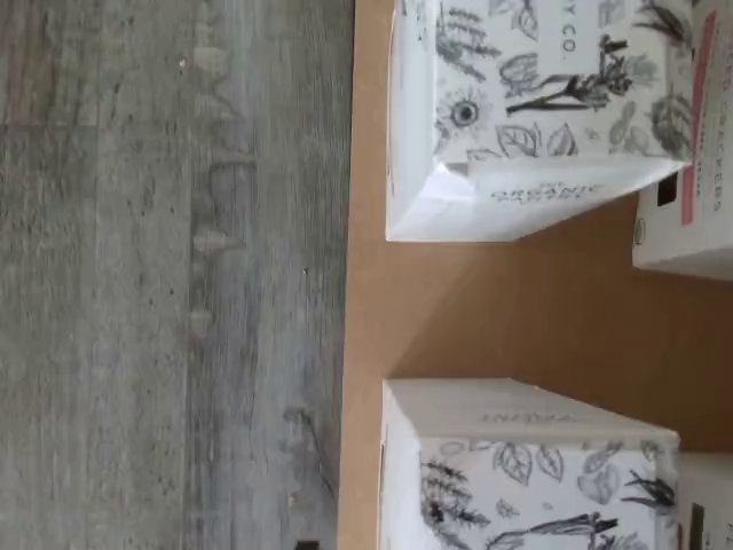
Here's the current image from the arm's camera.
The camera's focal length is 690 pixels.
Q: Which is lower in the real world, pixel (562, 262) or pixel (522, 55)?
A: pixel (562, 262)
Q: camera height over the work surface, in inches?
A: 13.7
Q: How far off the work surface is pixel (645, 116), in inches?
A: 7.4
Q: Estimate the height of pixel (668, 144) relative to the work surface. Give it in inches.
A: 7.3
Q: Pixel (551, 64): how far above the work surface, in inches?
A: 7.3
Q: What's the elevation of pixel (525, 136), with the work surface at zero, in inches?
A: 7.3
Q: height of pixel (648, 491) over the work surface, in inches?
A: 7.4
